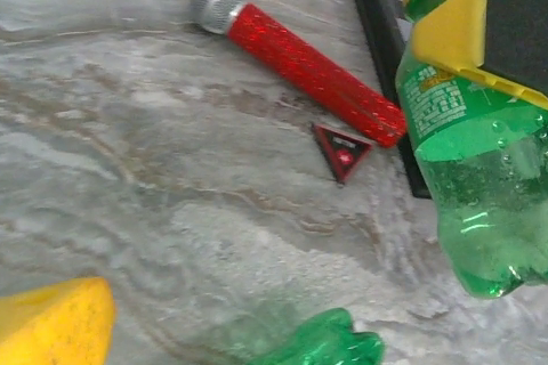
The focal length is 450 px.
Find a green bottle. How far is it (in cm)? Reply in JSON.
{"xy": [517, 222], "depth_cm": 17.9}
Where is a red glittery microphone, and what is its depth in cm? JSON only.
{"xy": [223, 11], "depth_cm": 39.0}
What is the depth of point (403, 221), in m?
0.395
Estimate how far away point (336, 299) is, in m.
0.320
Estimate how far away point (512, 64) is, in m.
0.161
